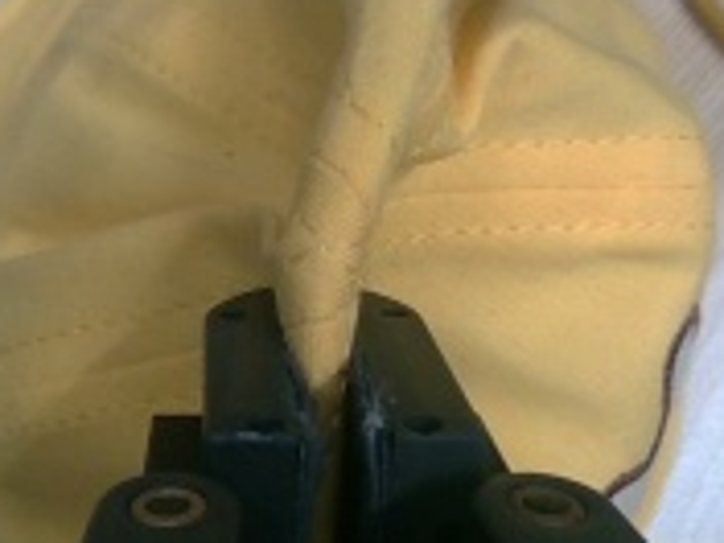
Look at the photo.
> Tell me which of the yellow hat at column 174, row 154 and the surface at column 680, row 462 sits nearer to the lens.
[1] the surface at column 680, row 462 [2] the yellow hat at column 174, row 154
2
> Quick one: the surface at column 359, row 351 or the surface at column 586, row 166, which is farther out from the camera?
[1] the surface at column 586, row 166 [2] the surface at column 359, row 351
1
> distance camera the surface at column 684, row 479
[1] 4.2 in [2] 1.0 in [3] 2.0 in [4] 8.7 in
4
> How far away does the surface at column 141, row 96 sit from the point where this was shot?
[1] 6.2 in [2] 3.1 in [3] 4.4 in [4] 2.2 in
1
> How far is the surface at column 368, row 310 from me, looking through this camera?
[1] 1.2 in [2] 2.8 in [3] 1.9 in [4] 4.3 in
4
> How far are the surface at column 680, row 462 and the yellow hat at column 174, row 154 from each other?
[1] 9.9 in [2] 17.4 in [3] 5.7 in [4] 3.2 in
3
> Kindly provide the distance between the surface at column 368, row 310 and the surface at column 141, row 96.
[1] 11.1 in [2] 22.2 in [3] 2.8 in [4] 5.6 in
3
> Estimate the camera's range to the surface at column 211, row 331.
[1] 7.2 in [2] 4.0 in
2
